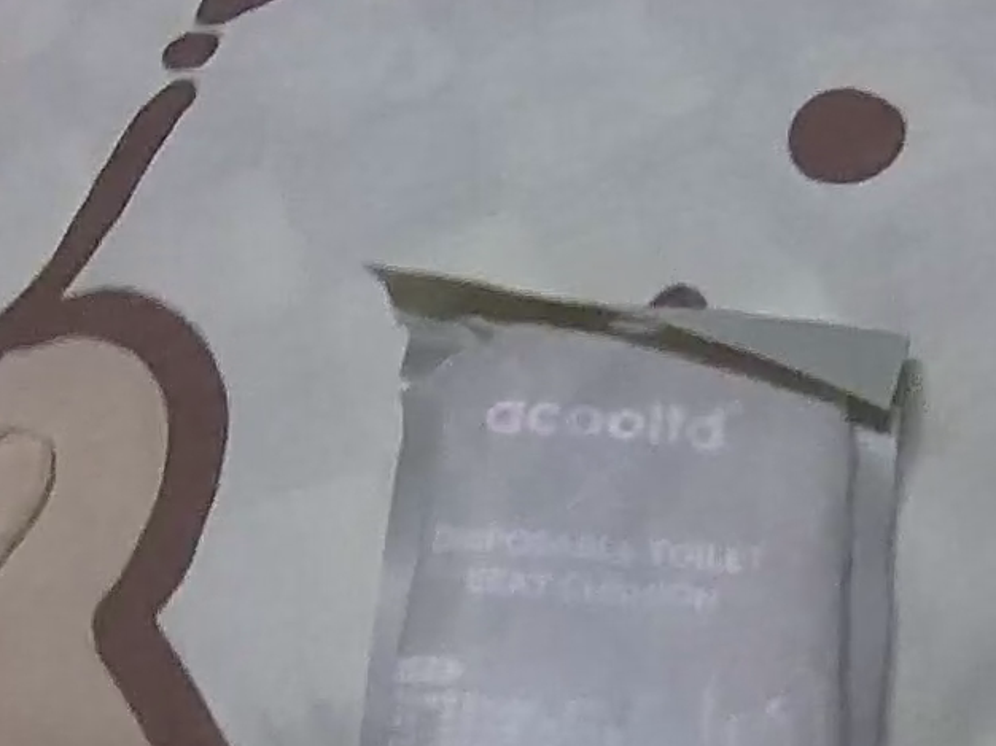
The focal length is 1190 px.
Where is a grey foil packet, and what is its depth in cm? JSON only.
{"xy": [622, 616], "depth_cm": 13.9}
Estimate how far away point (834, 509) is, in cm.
14.3
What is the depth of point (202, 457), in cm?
20.2
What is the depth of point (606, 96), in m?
0.210
